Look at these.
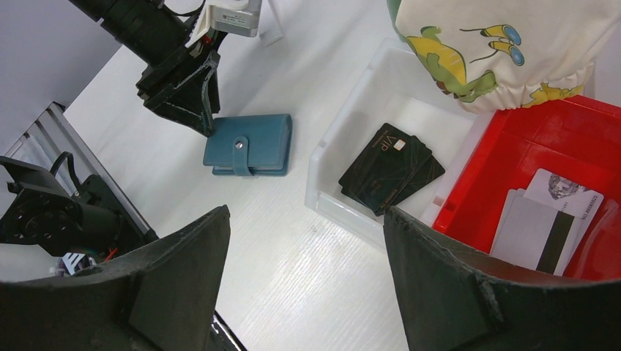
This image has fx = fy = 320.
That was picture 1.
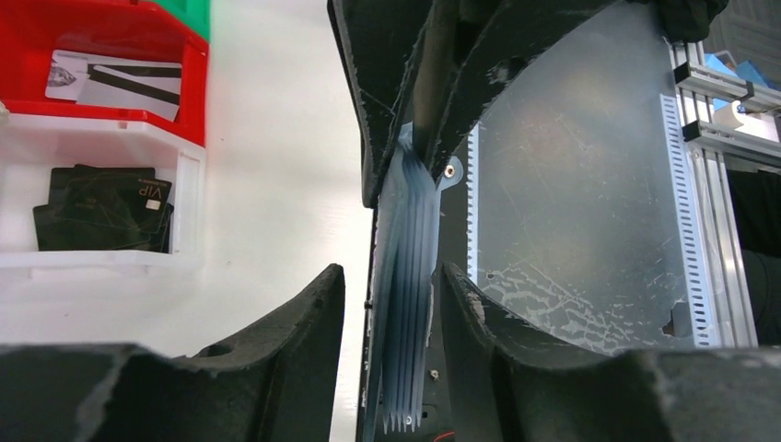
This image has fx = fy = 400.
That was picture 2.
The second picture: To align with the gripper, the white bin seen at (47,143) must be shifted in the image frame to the right.
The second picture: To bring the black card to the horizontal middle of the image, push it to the right.
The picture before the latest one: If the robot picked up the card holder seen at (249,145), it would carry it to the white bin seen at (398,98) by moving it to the right in the frame.
